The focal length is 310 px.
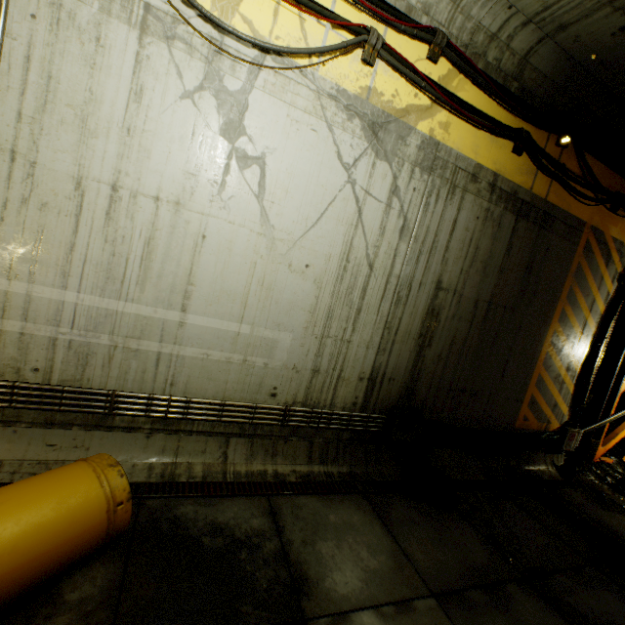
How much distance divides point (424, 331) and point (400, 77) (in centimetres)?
377

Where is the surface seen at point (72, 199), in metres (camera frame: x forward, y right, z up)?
(3.33, -2.55, 1.20)

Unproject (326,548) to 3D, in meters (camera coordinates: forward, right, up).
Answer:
(3.54, 0.16, -2.67)

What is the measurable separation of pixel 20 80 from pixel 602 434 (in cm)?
1251

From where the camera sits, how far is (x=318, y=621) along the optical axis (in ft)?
9.04

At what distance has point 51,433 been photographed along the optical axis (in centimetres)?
367

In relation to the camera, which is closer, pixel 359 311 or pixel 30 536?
pixel 30 536

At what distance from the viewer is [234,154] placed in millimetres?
3785

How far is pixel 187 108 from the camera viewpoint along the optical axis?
3.53 metres

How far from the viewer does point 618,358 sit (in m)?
7.60

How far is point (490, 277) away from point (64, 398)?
21.7ft

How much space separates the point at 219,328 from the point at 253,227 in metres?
1.40

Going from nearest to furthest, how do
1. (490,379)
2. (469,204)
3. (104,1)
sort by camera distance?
1. (104,1)
2. (469,204)
3. (490,379)

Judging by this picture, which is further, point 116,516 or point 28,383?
point 28,383

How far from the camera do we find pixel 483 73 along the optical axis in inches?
184

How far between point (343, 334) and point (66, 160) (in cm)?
390

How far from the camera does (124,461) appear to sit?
12.7 ft

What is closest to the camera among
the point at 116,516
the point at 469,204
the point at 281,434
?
the point at 116,516

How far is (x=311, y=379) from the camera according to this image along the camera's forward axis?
4746mm

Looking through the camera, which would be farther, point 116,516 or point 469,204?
point 469,204

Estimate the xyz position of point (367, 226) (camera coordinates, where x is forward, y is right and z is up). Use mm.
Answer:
(4578, 808, 1266)

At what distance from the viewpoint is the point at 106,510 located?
2.61m

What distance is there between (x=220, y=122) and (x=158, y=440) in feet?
13.3
